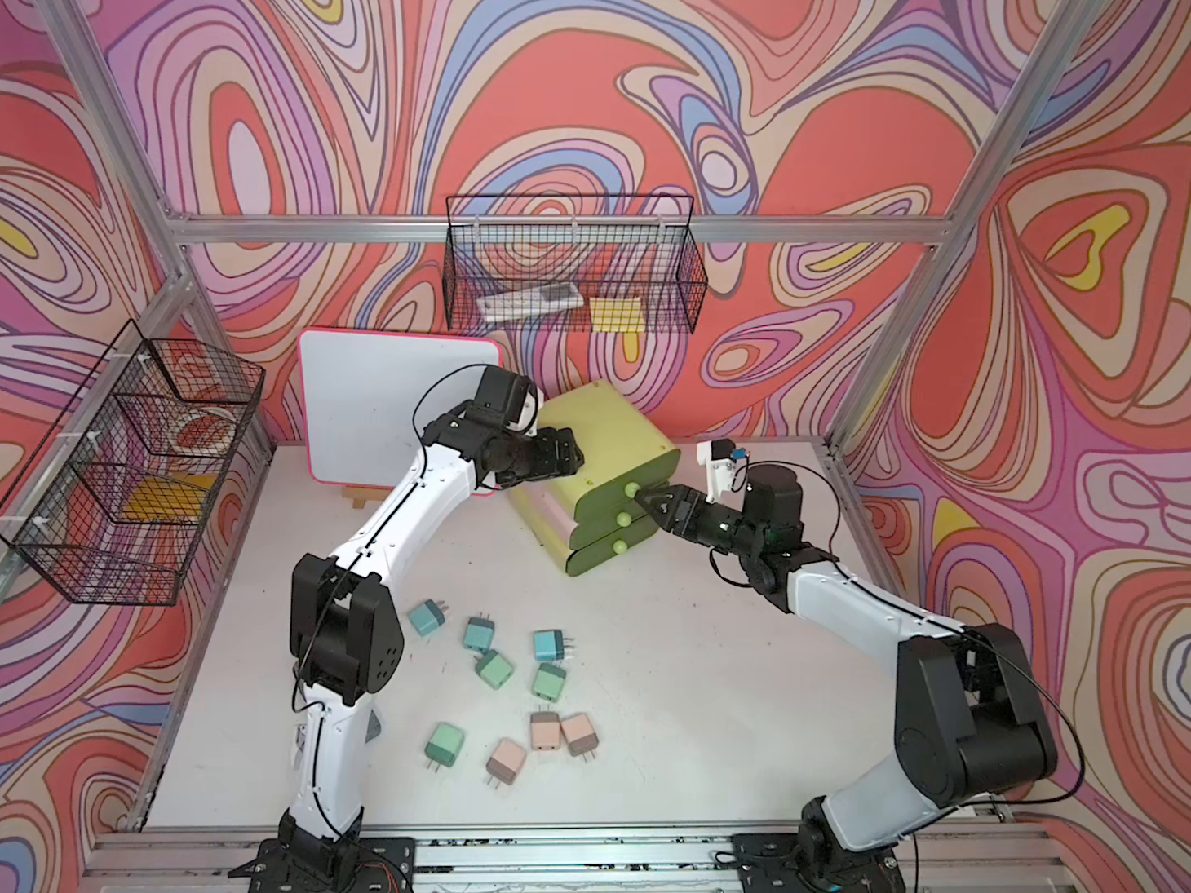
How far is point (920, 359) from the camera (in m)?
1.017
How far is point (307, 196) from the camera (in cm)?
88.8
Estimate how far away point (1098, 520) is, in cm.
68.9
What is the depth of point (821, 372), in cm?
114.4
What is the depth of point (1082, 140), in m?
0.714
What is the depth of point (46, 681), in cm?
70.1
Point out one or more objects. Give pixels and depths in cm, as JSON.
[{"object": "yellow item in left basket", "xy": [152, 500], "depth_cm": 73.2}, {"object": "yellow sponge in back basket", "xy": [608, 309], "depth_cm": 92.0}, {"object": "grey remote in back basket", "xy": [561, 293], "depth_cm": 89.7}]
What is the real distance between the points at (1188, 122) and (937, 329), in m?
0.394
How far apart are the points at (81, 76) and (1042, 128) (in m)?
1.220
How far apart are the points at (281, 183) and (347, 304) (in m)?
0.206
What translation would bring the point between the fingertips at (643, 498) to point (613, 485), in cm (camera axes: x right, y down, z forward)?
-4.6, -1.9, -1.0
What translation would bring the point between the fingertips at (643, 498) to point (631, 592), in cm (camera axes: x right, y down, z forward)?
0.8, 16.0, 13.8
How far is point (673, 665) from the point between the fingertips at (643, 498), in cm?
26.8
